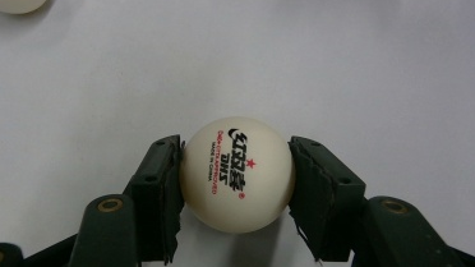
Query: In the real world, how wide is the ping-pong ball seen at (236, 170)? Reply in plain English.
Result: The width of the ping-pong ball seen at (236, 170) is 1.3 in.
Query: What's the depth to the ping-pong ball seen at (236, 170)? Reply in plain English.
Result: The ping-pong ball seen at (236, 170) sits 2.7 in from the camera.
